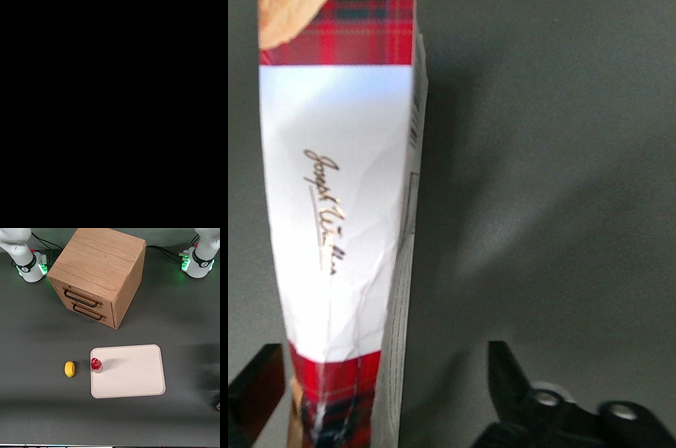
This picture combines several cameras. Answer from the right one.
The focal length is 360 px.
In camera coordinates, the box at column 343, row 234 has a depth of 88mm.
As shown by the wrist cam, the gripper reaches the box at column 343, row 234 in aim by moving up.
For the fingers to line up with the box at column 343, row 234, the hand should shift 4mm left.
